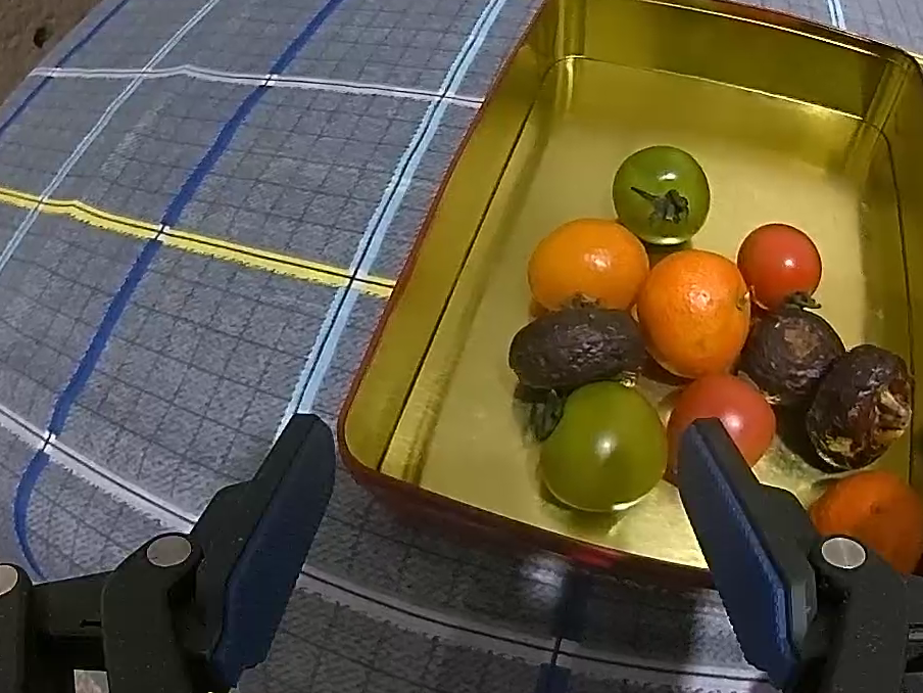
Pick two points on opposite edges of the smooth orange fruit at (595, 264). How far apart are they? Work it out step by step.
Real span ≈ 3.9 cm
Edges: (528, 264), (647, 264)
Span in the image = 647 - 528 = 119 px
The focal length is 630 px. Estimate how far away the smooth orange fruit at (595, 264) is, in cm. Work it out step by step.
Distance = focal length × real span / span in the image = 630 × 3.9 / 119 = 20.6 cm
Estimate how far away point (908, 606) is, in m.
0.062
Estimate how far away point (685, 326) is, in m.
0.181
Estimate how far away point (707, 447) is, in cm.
10.1
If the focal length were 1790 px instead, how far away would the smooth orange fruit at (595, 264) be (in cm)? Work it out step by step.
Distance = focal length × real span / span in the image = 1790 × 3.9 / 119 = 58.7 cm
